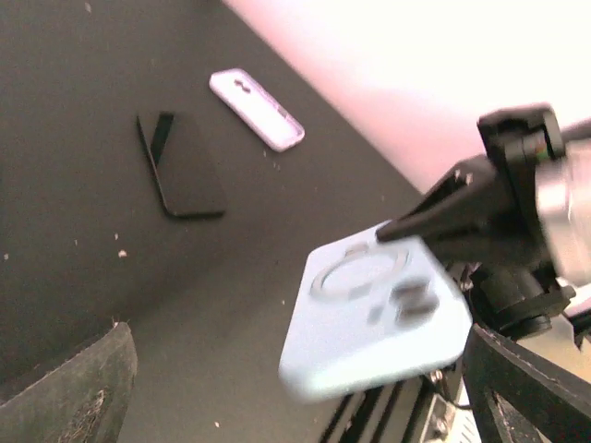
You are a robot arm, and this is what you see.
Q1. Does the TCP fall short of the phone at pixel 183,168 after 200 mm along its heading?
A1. yes

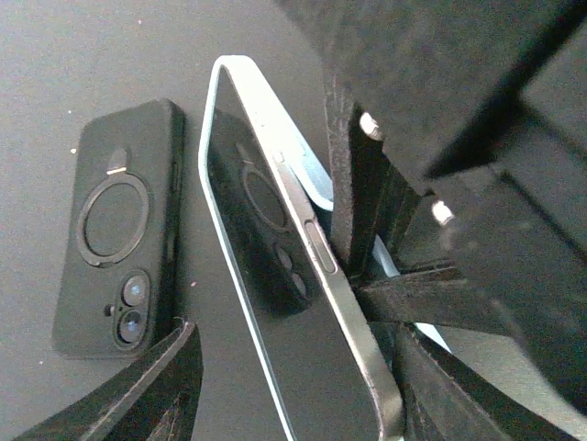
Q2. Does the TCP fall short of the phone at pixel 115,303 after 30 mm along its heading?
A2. yes

